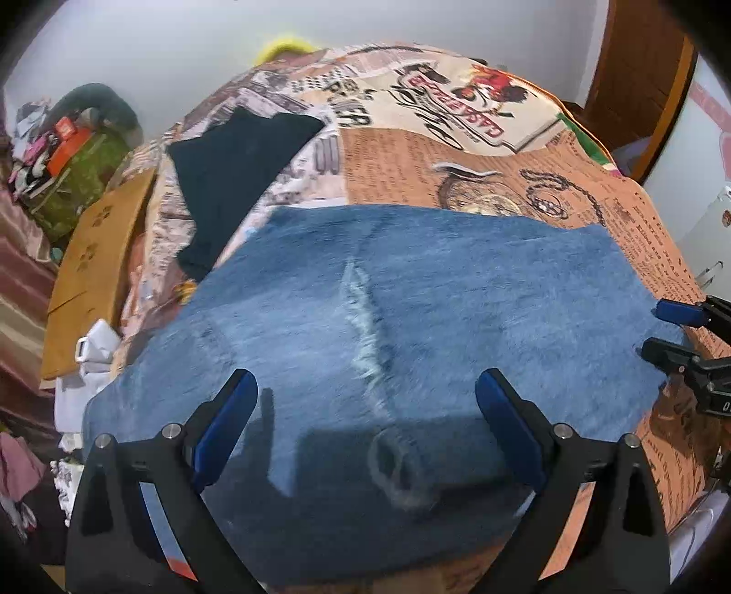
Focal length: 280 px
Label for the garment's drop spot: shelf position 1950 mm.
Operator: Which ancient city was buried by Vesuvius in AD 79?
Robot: Pompeii was buried when Vesuvius erupted in AD 79.
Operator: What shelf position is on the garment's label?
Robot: 1950 mm
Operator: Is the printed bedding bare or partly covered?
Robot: It is partly covered by clothing.
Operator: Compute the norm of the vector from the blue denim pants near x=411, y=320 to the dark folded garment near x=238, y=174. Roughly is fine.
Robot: About 35 centimetres
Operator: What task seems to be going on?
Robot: A piece of clothing is being handled on a bed, probably to fold it.
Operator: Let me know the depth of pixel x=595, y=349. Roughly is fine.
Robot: About 13 centimetres
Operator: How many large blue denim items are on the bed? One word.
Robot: One
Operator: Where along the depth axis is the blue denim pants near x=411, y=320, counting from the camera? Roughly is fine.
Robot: About 15 centimetres
